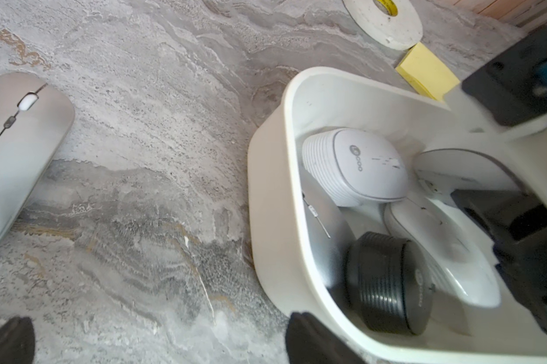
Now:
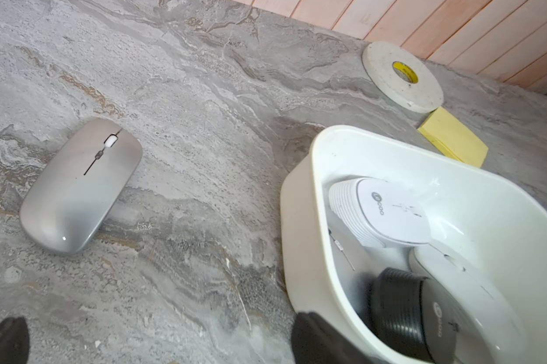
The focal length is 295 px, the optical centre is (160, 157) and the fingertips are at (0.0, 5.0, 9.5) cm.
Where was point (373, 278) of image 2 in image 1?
[349, 244]
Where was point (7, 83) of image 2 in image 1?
out of view
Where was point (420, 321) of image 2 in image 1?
[401, 291]
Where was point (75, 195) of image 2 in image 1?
out of view
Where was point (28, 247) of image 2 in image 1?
out of view
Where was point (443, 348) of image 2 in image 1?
[422, 317]
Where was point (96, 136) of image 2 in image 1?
[9, 96]
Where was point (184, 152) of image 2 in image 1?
[131, 110]
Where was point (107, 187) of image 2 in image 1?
[26, 162]
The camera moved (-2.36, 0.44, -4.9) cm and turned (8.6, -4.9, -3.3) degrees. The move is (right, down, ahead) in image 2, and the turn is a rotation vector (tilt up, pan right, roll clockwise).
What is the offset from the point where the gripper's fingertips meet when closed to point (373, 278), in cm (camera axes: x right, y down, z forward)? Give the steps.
Same point in image 1: (349, 244)
Lens distortion: small, but non-square pixels can throw off triangulation
Estimated depth ≈ 23.1 cm
Right of the camera ≈ 16.7 cm
Down from the camera ≈ 8.9 cm
From the fingertips = (right, down, depth) − fingertips = (16.7, 8.9, 23.1) − (0.0, 5.0, 9.5) = (16.7, 3.9, 13.6) cm
Would the fingertips close on that exact spot? no
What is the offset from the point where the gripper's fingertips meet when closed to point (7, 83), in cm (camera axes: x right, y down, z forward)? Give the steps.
Same point in image 1: out of view, so can't triangulate
Estimated depth ≈ 26.4 cm
Right of the camera ≈ -13.8 cm
Down from the camera ≈ -6.3 cm
From the fingertips = (right, down, depth) − fingertips = (-13.8, -6.3, 26.4) − (0.0, 5.0, 9.5) = (-13.8, -11.3, 16.9) cm
Would the fingertips close on that exact spot? no
